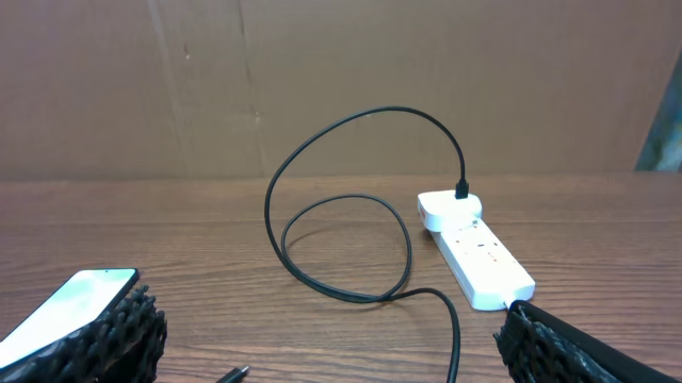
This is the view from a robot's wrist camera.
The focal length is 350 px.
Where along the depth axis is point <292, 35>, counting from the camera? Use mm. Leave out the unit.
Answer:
534
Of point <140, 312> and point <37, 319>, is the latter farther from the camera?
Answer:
Yes
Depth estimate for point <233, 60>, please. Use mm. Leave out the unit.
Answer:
557
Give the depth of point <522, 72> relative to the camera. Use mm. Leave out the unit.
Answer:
536
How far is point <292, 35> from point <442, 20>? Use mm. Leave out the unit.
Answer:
228
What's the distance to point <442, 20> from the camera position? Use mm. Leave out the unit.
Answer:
512
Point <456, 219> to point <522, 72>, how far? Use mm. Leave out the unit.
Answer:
294
